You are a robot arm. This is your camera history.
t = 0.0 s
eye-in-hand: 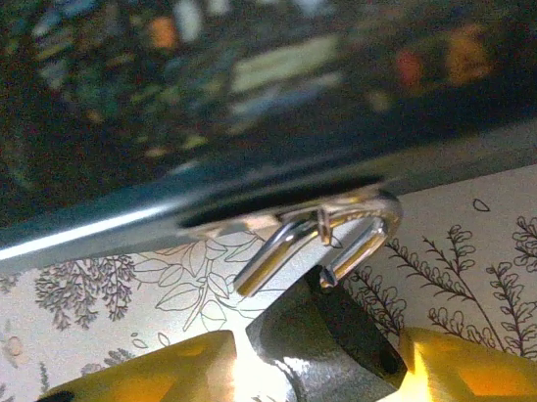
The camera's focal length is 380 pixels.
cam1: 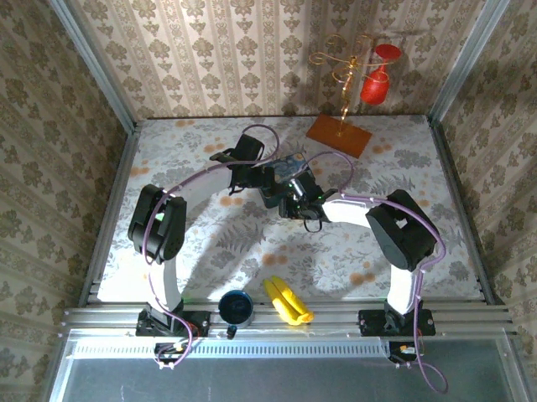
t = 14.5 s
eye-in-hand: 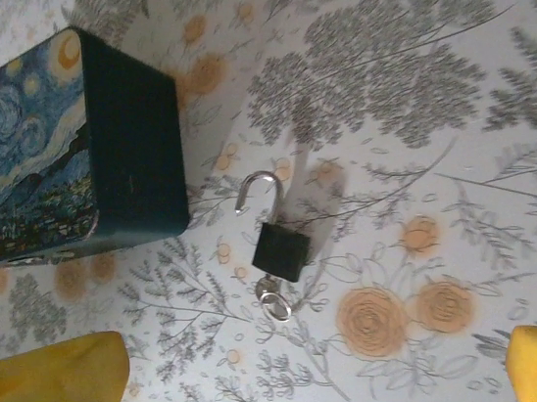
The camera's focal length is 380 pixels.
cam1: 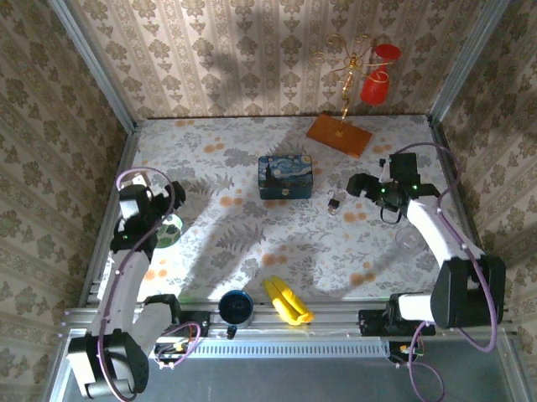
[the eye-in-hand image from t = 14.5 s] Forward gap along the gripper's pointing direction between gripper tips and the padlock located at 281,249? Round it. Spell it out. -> twelve centimetres
